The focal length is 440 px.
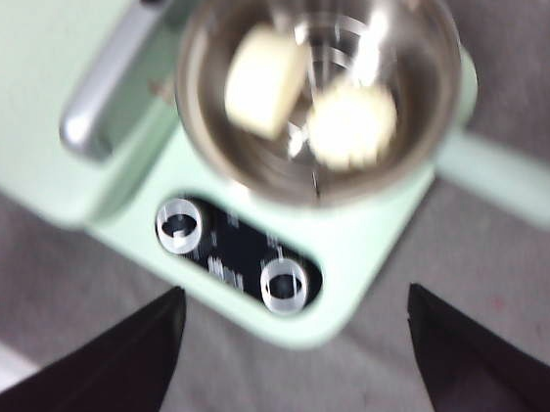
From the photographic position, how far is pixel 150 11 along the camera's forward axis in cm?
26.7

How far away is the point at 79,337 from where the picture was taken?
39.5 cm

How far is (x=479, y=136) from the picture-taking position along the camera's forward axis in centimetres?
36.2

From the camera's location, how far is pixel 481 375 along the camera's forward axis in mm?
81

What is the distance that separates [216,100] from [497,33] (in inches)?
10.10

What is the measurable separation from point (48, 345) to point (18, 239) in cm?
9.7

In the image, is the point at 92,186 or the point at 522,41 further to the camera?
the point at 522,41

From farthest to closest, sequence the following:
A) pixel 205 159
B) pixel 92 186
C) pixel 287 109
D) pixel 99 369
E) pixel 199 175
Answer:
pixel 199 175 → pixel 92 186 → pixel 287 109 → pixel 205 159 → pixel 99 369

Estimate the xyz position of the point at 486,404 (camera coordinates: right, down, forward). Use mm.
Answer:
(39, 36, 80)

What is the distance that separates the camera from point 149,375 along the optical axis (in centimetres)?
10.1

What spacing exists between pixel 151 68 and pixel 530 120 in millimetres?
301

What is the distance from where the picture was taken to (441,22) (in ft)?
0.740

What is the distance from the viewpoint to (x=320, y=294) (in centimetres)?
31.8

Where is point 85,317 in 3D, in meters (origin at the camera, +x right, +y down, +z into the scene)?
(-0.163, 0.096, 0.395)

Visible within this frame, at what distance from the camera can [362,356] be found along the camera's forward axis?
367 mm

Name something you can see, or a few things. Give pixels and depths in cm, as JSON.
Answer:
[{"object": "steamer", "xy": [319, 170], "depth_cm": 26.2}, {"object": "loaf", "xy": [265, 80], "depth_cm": 25.8}]

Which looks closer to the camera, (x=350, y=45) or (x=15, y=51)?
(x=350, y=45)

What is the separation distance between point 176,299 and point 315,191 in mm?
140
